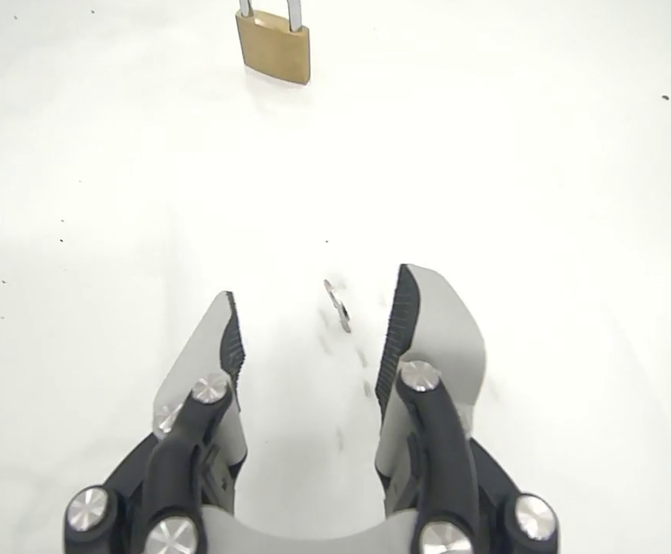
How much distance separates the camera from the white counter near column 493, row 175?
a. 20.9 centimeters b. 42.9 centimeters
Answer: a. 20.9 centimeters
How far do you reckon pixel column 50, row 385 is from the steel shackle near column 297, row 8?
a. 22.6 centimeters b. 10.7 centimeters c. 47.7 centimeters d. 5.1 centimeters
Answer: a. 22.6 centimeters
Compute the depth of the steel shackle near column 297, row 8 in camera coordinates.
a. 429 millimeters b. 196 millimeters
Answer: b. 196 millimeters
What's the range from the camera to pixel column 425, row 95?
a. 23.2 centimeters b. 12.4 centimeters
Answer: a. 23.2 centimeters
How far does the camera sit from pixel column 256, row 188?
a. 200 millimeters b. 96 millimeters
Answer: a. 200 millimeters
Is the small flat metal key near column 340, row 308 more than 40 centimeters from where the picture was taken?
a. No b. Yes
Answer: a. No
